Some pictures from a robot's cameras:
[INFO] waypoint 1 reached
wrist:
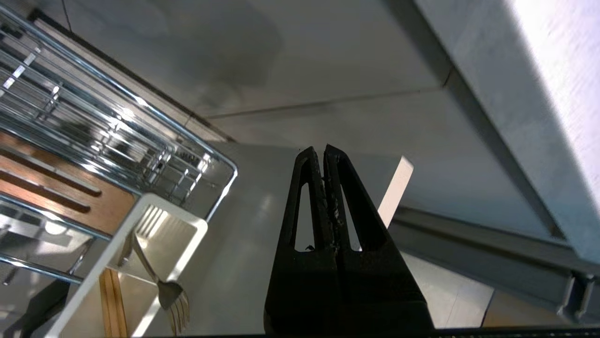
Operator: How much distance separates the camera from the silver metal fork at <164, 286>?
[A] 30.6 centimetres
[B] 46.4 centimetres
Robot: [A] 30.6 centimetres
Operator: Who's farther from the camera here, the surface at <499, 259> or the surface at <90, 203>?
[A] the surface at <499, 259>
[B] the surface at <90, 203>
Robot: [A] the surface at <499, 259>
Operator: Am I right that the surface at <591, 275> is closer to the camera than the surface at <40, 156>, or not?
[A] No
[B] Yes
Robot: [A] No
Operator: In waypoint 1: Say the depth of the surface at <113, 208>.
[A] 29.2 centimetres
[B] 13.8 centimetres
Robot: [A] 29.2 centimetres
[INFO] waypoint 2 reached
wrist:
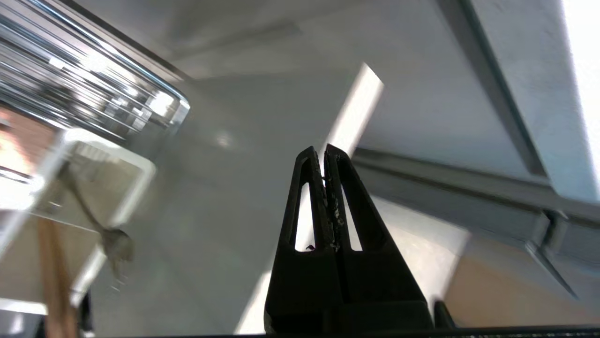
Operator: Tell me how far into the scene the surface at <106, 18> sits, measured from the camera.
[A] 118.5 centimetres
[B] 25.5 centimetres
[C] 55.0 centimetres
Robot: [C] 55.0 centimetres
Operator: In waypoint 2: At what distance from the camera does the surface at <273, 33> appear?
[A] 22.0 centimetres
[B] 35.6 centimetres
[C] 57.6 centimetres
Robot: [B] 35.6 centimetres
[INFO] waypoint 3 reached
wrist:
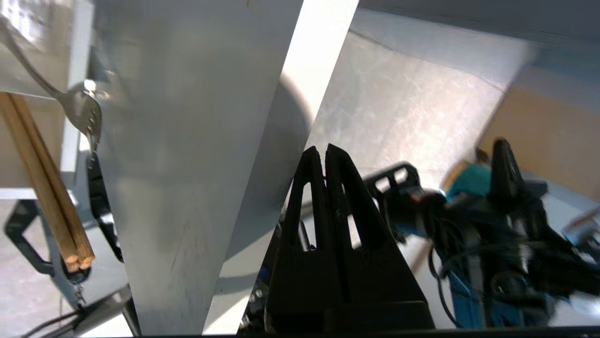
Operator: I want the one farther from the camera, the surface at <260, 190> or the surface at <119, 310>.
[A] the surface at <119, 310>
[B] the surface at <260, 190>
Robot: [A] the surface at <119, 310>
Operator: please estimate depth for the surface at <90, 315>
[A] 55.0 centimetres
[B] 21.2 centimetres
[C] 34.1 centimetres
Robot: [C] 34.1 centimetres
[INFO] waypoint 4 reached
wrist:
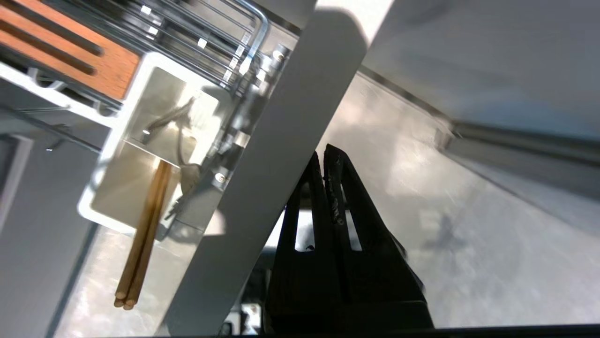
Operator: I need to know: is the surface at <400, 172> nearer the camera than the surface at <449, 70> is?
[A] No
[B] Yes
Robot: [A] No
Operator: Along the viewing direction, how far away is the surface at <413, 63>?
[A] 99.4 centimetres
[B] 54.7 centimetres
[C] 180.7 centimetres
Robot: [B] 54.7 centimetres
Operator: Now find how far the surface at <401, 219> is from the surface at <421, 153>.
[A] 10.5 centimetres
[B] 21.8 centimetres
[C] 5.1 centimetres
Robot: [B] 21.8 centimetres
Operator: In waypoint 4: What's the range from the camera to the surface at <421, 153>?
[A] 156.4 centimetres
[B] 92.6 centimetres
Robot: [B] 92.6 centimetres
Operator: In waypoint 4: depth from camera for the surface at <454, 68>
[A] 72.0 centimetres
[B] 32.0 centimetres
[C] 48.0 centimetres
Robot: [C] 48.0 centimetres
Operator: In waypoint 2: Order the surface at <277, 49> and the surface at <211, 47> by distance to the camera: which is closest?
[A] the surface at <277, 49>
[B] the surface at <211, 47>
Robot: [A] the surface at <277, 49>
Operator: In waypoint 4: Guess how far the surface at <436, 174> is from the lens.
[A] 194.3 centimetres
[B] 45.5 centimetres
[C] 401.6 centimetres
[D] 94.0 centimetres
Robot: [D] 94.0 centimetres
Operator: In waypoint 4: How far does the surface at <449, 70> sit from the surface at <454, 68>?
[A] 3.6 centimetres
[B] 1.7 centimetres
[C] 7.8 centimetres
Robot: [B] 1.7 centimetres
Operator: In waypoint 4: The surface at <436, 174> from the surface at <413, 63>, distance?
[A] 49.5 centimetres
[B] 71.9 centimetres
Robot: [A] 49.5 centimetres
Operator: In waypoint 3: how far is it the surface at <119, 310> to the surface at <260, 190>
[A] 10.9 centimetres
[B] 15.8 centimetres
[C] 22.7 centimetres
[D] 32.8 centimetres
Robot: [D] 32.8 centimetres
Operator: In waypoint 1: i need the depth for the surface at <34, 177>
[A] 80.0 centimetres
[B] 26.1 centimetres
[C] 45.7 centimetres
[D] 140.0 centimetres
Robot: [B] 26.1 centimetres
